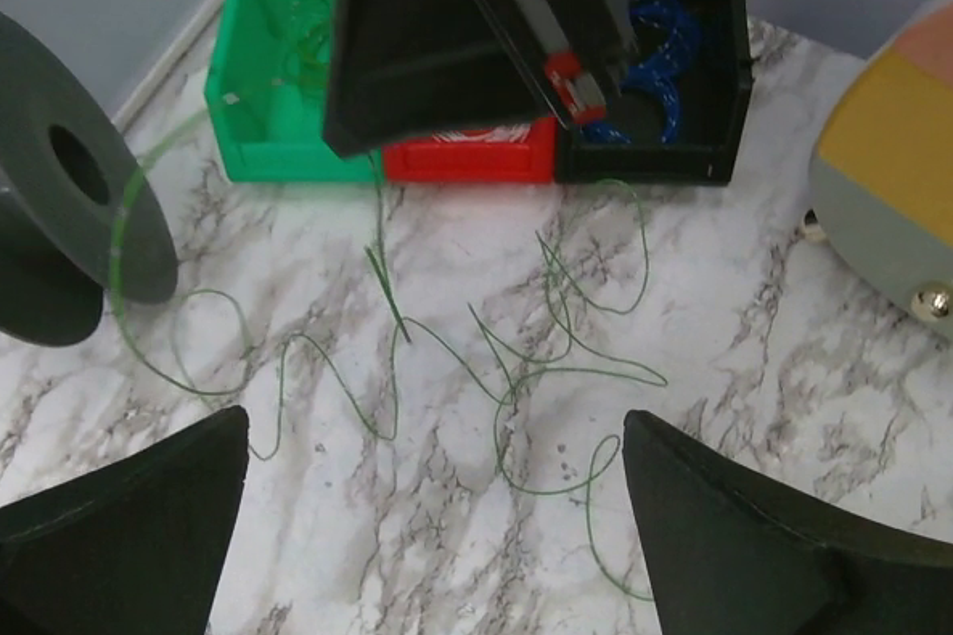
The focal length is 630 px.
If the photo is rotated 90 degrees clockwise, which ends up farther left: the spool near [37, 166] or the marble near [399, 585]?
A: the spool B: the marble
B
Reading the photo row by row from the bottom, which of the marble near [399, 585] or the spool near [37, 166] would you reach first?
A: the spool B: the marble
B
Gust hitting the spool near [37, 166] on its centre-facing side: would it move right or left in the photo?
A: left B: right
A
Turn the photo upside down with a half-turn. Is the marble near [399, 585] then to the right or left of the spool near [37, 166]?
A: left B: right
A
